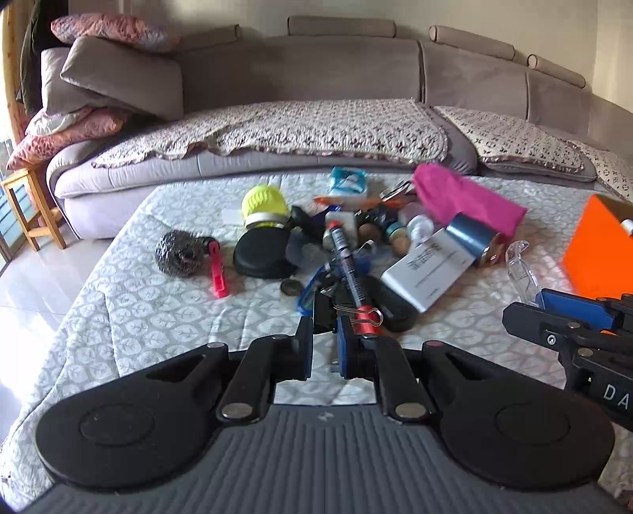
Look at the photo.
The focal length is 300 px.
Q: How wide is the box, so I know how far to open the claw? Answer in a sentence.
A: In reality, the box is 5.2 centimetres wide.
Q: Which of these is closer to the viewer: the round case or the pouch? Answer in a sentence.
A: Checking the round case against the pouch, the one with less depth is the round case.
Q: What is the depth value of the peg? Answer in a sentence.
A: From the viewpoint of this photo, the peg is 27.4 centimetres away.
